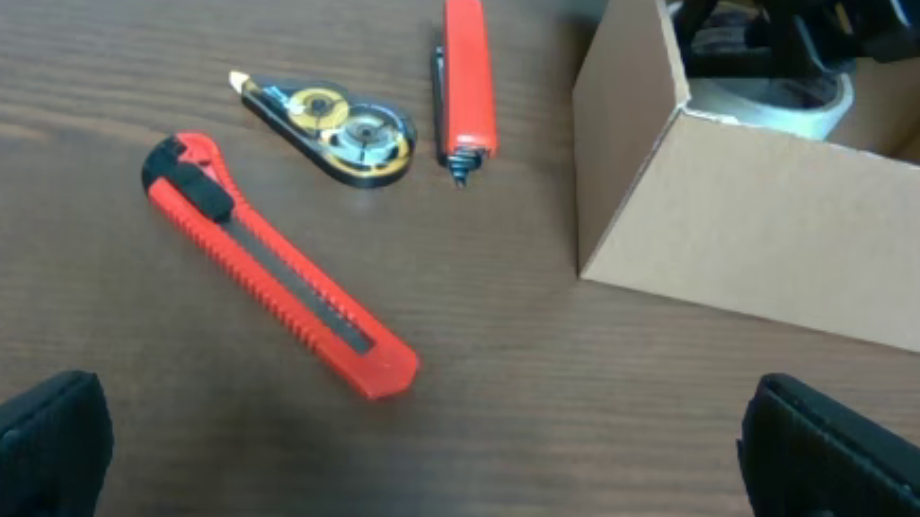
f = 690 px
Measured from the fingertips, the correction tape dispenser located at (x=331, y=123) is 0.235 m away.
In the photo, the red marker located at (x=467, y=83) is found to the right of the gripper.
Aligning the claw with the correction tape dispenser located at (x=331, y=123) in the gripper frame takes 0.042 m left and 0.050 m down.
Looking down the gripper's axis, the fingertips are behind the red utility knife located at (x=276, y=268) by 0.148 m.
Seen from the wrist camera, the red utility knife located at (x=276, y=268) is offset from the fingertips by 0.055 m left.
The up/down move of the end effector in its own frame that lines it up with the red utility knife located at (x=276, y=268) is 0.077 m down.
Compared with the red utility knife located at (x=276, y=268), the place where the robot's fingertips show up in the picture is lower.
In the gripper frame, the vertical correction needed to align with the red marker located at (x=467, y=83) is 0.034 m down.
